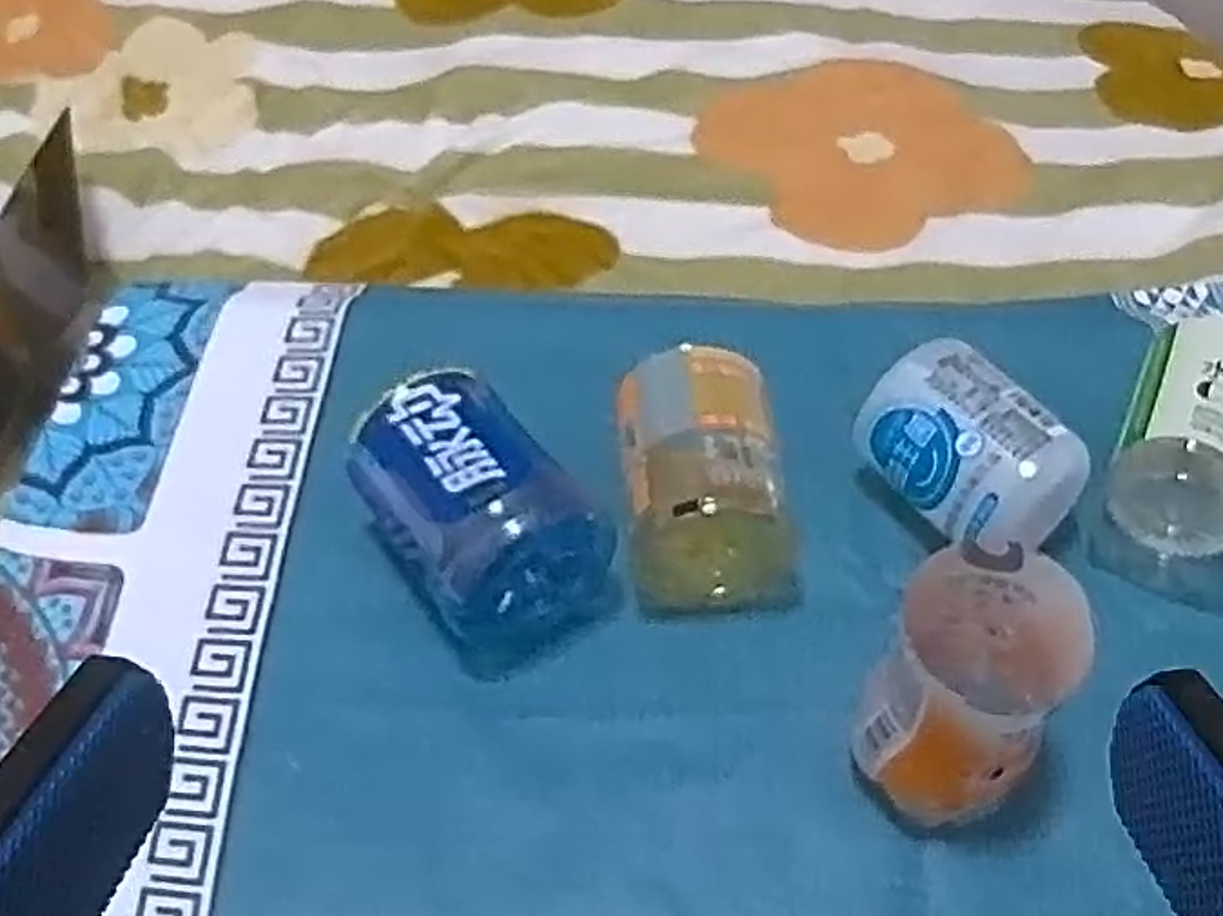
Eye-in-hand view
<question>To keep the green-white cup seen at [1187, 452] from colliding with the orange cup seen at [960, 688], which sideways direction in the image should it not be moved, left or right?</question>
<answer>Left</answer>
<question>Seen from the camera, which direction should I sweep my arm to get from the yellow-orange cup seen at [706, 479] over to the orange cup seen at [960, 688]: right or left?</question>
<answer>Right</answer>
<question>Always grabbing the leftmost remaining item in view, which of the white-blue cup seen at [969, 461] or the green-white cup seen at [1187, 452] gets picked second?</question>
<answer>The green-white cup</answer>
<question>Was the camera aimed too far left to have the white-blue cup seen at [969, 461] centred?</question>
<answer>Yes</answer>
